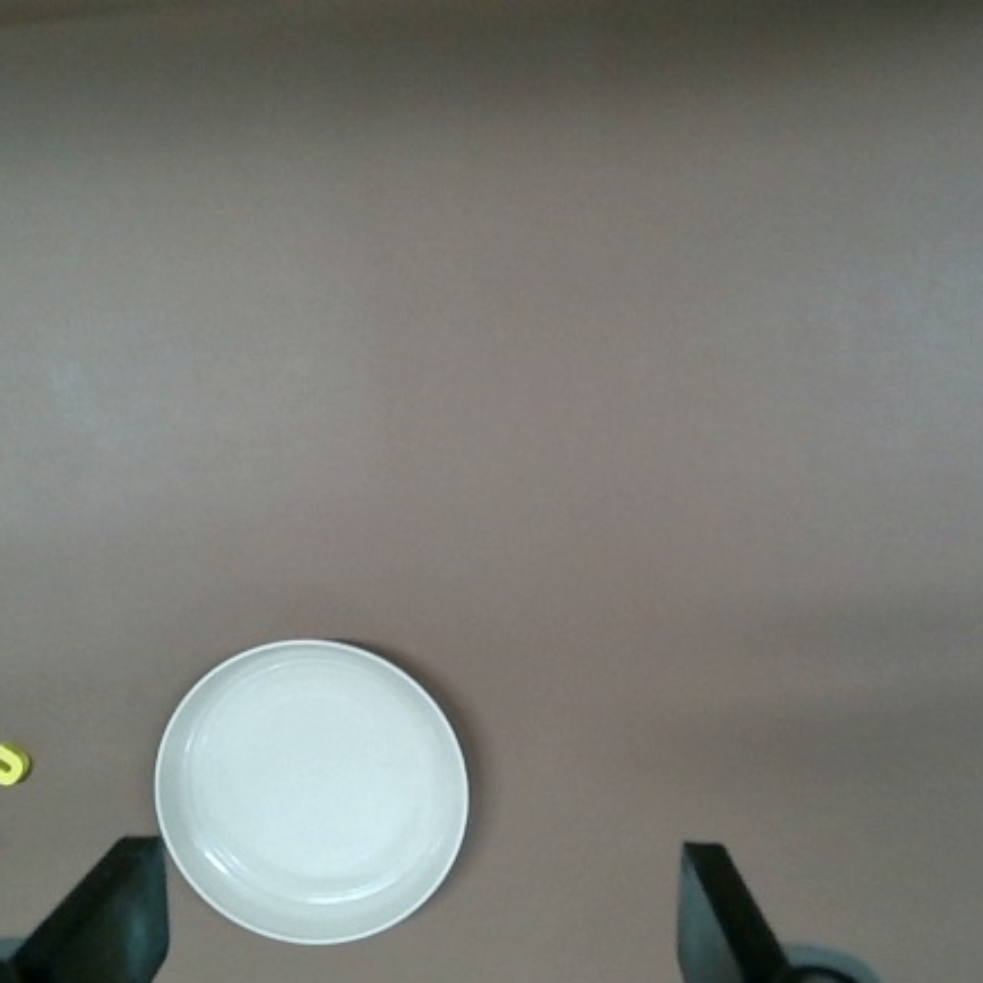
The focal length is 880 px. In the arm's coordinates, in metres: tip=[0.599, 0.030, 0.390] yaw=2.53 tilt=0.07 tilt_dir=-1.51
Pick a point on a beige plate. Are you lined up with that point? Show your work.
Beige plate: pixel (312, 790)
Where the gripper would land: (492, 601)
Gap right in the picture ≈ -0.119 m
Gap up in the picture ≈ -0.123 m
Picture right, in the arm's axes = (cos(yaw), sin(yaw)) = (cos(2.53), sin(2.53)) = (-0.819, 0.574)
Picture up, in the arm's axes = (-sin(yaw), cos(yaw)) = (-0.574, -0.819)
Move = gap right * picture right + gap up * picture up = -0.119 * (-0.819, 0.574) + (-0.123) * (-0.574, -0.819) = (0.168, 0.032) m
Target = tip + move = (0.599, 0.030) + (0.168, 0.032) = (0.767, 0.062) m
Distance to move = sqrt(0.168^2 + 0.032^2) = 0.171 m
Lined up (within 0.02 m)? 0.171 >= 0.02, so no
